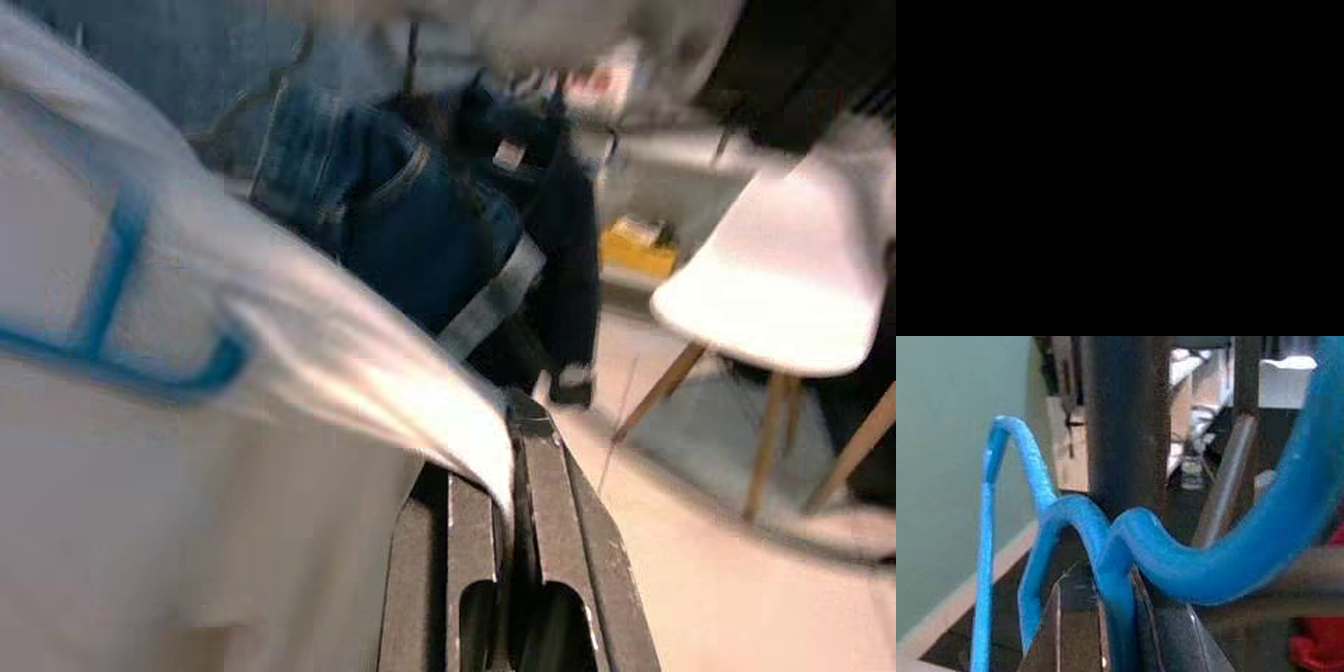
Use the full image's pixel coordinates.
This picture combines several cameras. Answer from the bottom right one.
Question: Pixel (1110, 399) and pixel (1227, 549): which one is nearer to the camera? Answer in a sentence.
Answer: It's pixel (1227, 549).

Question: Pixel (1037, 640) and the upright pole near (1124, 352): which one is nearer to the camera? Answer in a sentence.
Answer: It's pixel (1037, 640).

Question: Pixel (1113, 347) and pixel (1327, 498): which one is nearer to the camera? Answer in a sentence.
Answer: It's pixel (1327, 498).

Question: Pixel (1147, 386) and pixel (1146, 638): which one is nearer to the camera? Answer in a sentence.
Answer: It's pixel (1146, 638).

